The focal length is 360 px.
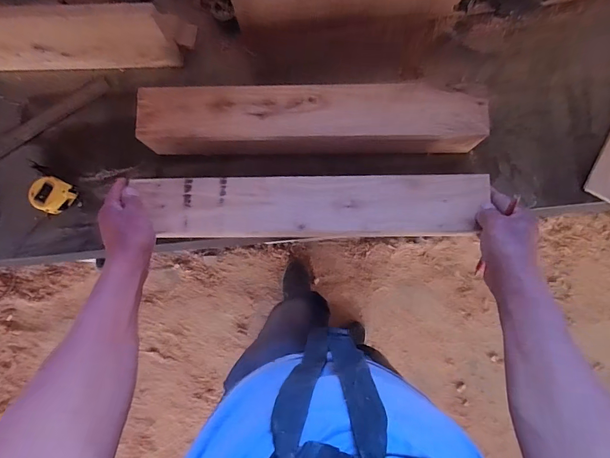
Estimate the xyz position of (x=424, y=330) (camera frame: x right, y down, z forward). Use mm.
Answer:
(434, 370, 1327)

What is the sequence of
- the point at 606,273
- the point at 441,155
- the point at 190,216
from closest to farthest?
the point at 190,216 → the point at 441,155 → the point at 606,273

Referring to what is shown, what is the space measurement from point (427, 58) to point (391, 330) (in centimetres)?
97.7

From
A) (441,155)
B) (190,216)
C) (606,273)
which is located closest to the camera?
(190,216)

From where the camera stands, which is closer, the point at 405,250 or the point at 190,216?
the point at 190,216

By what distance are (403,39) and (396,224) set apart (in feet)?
1.074

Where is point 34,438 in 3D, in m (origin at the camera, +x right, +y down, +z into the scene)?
(-0.212, 0.164, 0.283)

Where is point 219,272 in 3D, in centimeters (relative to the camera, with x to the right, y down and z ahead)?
(-32.5, 16.7, 138.2)

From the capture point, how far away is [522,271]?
39.0 centimetres

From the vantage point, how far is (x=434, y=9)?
58.0cm

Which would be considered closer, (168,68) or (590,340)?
(168,68)

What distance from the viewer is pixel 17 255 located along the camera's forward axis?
590mm

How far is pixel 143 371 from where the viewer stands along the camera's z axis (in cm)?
133.1

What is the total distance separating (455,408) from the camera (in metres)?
1.259

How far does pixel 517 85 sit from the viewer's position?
57.6 centimetres

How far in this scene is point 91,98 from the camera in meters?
0.617

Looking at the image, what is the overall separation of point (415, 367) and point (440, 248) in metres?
0.435

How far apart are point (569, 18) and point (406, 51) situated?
265 mm

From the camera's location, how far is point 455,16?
23.71 inches

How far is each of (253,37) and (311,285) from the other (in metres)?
0.923

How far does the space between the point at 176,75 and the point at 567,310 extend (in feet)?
4.911

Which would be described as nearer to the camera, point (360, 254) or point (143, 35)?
point (143, 35)

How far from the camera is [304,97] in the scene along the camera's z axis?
51.7 cm
